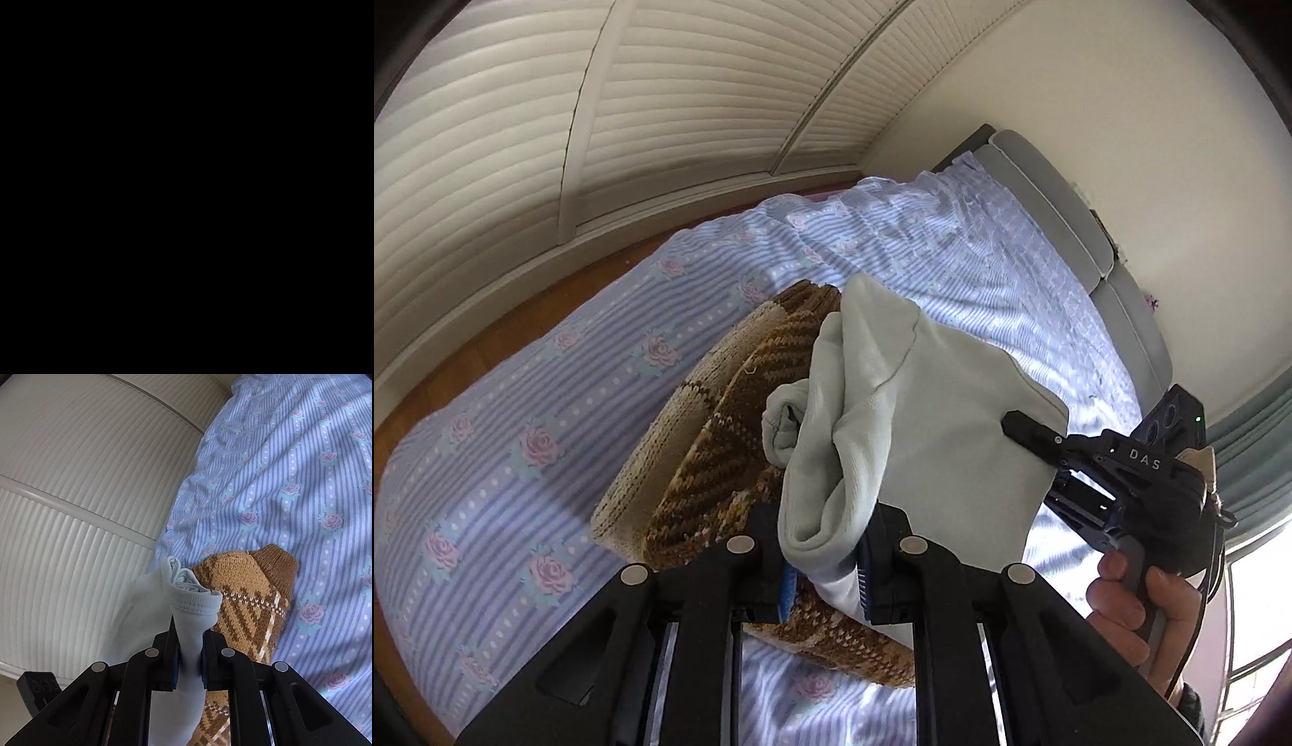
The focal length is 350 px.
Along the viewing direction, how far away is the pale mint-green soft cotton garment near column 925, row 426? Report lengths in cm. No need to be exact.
15 centimeters
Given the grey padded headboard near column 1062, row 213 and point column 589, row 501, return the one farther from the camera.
the grey padded headboard near column 1062, row 213
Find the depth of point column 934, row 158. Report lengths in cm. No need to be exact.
160 centimeters
